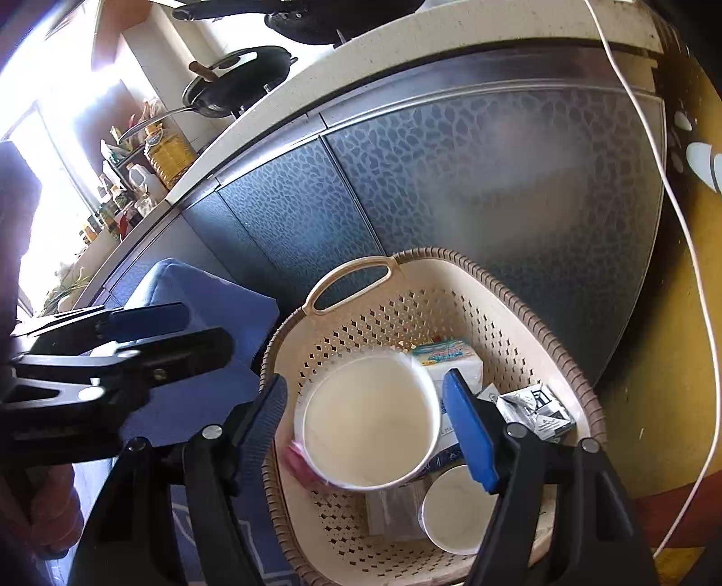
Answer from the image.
<question>Determine whether point (339,141) is positioned at a distance of less than 400 millimetres from the camera. Reply YES or NO.</question>
<answer>YES.</answer>
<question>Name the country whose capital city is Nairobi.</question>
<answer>Kenya</answer>
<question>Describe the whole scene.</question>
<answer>A black gripper with blue pads reaches over a beige perforated basket that holds small boxes and pale, round cup-like items. Behind it is a kitchen counter with patterned grey-blue cabinet doors and dark pans on top. Bright light comes in from a window on the left, and a white cable hangs down on the right.</answer>
<question>So how far is the beige perforated basket near (510,307) from the smaller white cup near (456,509)? No need to be exact. Reply in plain English.</question>
<answer>About 153 millimetres apart.</answer>
<question>dist the spot near (536,410) to the black pan near (235,85)? No need to be exact. Reply in plain English.</question>
<answer>My estimate is 802 millimetres.</answer>
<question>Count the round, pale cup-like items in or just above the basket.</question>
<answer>Two</answer>
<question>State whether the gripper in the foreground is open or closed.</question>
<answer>Open</answer>
